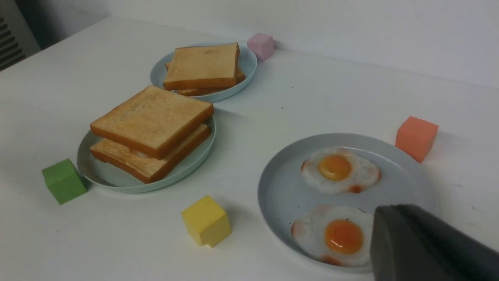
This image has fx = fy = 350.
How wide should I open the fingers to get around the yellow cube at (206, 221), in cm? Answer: Somewhere near 4.4 cm.
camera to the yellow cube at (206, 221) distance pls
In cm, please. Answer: It's about 35.2 cm away.
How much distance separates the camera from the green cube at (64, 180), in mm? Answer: 422 mm, roughly.
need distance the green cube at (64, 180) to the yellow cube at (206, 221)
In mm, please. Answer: ~194 mm
